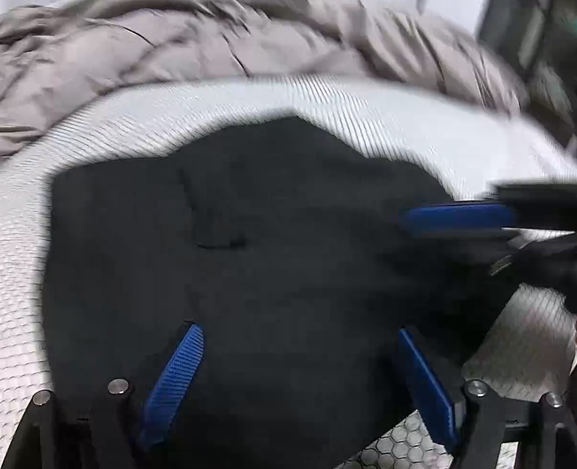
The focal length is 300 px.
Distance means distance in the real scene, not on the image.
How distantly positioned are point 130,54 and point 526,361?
620 mm

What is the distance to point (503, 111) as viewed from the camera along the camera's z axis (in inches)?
20.14

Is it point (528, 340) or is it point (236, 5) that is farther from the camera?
point (236, 5)

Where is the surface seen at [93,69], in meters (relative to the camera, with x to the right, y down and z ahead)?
(-0.324, -0.275, 0.346)

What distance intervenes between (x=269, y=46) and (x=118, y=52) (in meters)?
0.277

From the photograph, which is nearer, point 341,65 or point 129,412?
point 129,412

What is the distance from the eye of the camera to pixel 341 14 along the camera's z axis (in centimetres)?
48.5

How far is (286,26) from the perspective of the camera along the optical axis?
483 millimetres

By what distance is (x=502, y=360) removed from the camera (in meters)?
0.133

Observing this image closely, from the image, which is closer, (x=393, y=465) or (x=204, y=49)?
(x=393, y=465)

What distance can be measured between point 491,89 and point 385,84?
0.828ft

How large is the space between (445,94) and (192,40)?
534mm

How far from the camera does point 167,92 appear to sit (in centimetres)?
41.6

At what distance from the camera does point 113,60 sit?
35.9 cm

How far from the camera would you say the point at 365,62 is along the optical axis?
0.514 metres

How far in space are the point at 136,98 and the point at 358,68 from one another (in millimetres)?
423

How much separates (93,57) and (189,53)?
17.9 centimetres

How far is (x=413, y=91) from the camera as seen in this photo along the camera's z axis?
55.0 cm

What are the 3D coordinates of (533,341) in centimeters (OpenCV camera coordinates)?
(16.7, 7.1, 13.7)

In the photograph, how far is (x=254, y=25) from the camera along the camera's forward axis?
18.55 inches

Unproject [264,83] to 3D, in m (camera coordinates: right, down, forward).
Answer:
(-0.045, -0.268, 0.469)

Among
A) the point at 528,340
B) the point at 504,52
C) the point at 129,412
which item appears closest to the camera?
the point at 129,412

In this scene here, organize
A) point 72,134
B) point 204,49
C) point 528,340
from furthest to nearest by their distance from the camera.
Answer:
1. point 204,49
2. point 72,134
3. point 528,340
